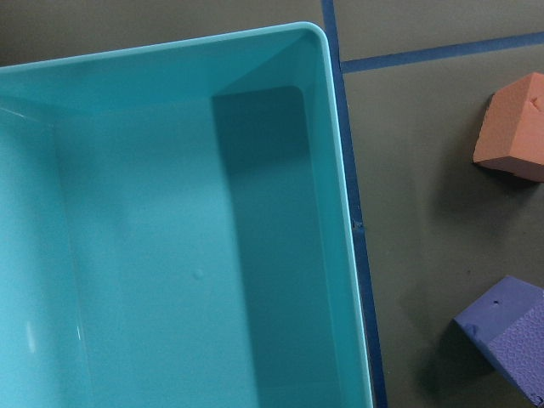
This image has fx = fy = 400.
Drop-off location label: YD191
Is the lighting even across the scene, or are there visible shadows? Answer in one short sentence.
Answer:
The lighting is uneven, with clear shadows on several surfaces.
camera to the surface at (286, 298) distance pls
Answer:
34.6 cm
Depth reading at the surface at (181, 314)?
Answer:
34.9 cm
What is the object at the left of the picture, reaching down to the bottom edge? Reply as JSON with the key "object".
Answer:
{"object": "empty turquoise plastic bin"}
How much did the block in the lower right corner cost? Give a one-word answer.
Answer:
Unknown
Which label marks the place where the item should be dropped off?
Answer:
Label YD191
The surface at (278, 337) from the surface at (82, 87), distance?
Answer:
25.3 cm
